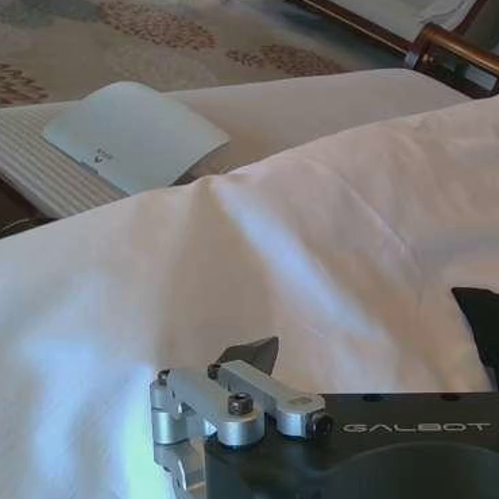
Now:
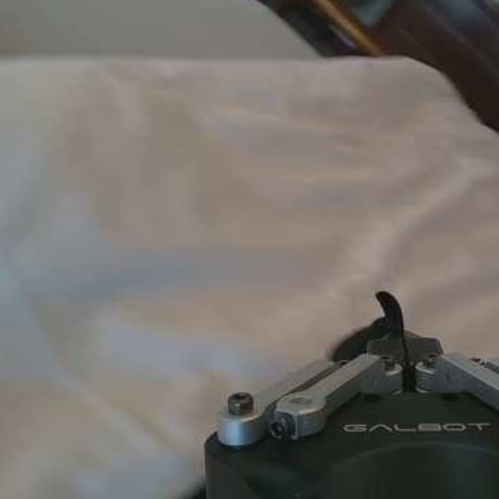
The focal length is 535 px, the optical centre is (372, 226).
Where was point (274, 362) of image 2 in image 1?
out of view
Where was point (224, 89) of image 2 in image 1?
[450, 127]
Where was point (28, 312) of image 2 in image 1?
[419, 267]
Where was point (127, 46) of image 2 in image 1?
[339, 128]
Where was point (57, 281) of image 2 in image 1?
[424, 250]
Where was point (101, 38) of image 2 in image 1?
[321, 127]
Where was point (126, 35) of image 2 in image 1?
[335, 121]
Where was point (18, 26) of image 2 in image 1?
[272, 132]
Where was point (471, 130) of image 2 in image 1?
out of view
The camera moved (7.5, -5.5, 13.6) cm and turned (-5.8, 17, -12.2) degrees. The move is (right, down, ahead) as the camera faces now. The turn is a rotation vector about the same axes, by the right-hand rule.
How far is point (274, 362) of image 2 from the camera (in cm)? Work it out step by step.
Same point in image 1: out of view, so can't triangulate
Depth by eye: about 33.0 cm
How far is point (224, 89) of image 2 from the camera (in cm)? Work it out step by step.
Same point in image 1: (450, 127)
Lens distortion: small
With the camera's turn undone = (450, 127) rotated by (5.8, -17, 12.2) degrees = (317, 73)
Shift in x = 317 - 224 = 93 px
Pixels from centre = 317 - 372 = -55 px
Depth = (focal length * move right - pixels from centre * move ahead) / shift = (535 * 7.5 - (-55) * 13.6) / 93 = (4012.5 - (-748)) / 93 = 4760.5 / 93 = 51.2 cm
